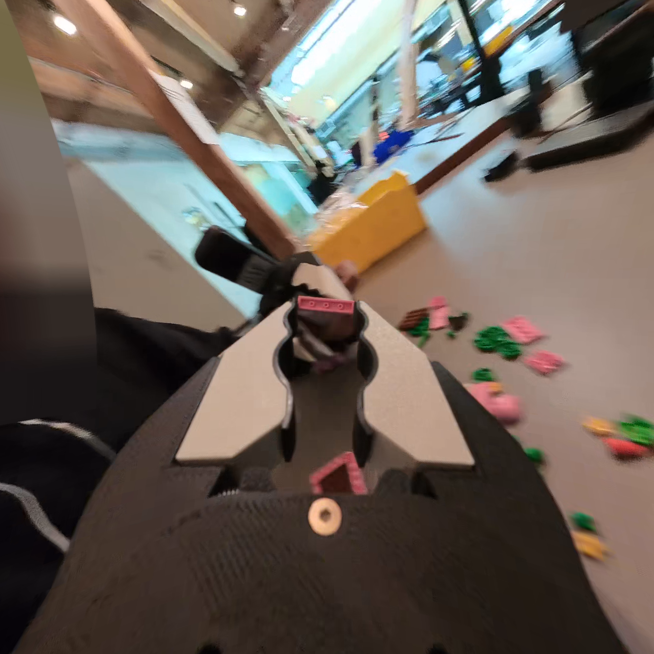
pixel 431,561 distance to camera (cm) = 4.5
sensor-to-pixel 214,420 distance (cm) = 7.2
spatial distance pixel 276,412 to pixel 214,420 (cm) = 1.6
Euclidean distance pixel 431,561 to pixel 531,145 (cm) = 68.2
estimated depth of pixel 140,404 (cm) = 33.0
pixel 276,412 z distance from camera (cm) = 7.4
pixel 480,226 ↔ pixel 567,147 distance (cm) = 13.1
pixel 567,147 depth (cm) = 35.9
